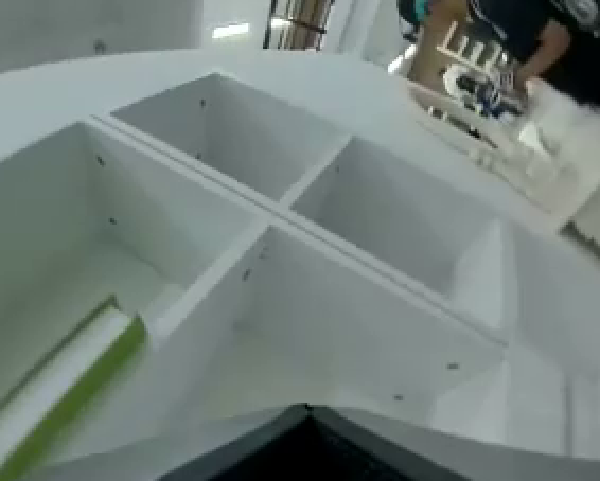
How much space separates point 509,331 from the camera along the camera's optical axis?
0.33 metres

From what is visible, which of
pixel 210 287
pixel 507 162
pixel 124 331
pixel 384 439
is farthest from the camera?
pixel 507 162

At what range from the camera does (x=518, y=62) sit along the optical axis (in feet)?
3.52

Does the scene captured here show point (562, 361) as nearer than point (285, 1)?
Yes

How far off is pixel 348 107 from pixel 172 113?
924 mm

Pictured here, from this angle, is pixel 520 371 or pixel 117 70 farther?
pixel 117 70

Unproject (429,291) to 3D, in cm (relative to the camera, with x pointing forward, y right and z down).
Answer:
(34.1, 14.5, 5.7)

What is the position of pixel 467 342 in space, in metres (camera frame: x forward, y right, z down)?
(0.318, 0.184, 0.112)

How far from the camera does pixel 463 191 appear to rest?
1.700 feet

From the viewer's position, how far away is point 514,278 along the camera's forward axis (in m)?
0.40

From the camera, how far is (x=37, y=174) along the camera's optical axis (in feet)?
1.19

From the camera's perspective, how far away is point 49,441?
0.15m

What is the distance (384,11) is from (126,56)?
11.838 feet

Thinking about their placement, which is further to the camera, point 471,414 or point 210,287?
point 471,414

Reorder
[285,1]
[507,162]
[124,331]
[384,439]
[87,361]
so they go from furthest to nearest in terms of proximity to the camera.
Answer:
[285,1]
[507,162]
[124,331]
[87,361]
[384,439]

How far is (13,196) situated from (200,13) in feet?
18.58

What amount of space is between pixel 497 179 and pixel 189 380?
141.2 centimetres

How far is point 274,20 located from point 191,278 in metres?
5.15

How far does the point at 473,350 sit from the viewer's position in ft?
1.05

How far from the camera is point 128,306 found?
0.48m

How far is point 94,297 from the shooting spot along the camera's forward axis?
1.544 feet

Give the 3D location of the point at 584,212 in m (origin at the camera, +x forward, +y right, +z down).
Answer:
(1.058, 1.170, -0.120)

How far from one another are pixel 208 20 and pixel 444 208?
5.80 meters
